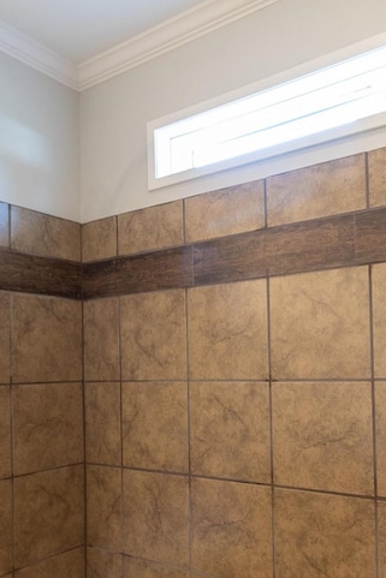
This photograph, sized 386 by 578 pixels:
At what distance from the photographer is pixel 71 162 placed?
7.31 ft

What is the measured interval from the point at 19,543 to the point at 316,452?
110cm

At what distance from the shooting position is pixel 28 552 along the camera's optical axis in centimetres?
178

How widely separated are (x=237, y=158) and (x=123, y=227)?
0.55 meters

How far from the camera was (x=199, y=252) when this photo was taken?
1.79m

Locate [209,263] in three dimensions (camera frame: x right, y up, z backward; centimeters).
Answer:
(6, 7, -176)

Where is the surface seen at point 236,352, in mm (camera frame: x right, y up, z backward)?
(143, -211, -1644)

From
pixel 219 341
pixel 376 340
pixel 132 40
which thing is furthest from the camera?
pixel 132 40

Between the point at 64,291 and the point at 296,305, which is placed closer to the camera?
the point at 296,305

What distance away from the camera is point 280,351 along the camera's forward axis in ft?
5.08

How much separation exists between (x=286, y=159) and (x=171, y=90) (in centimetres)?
59

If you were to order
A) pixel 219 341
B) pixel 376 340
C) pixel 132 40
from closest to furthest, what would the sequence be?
1. pixel 376 340
2. pixel 219 341
3. pixel 132 40

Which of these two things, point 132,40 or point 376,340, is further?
point 132,40

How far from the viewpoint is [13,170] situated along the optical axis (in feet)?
6.57

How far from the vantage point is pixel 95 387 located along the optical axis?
2035mm

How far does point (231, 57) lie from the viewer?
1832mm

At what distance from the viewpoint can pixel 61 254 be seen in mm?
2106

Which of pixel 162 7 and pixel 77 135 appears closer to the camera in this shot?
pixel 162 7

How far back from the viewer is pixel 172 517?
1.72 meters

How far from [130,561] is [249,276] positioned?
1.12 metres

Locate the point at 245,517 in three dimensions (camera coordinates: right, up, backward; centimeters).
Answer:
(17, -72, -154)

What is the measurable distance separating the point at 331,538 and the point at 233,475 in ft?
1.18

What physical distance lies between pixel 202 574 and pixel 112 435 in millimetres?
609
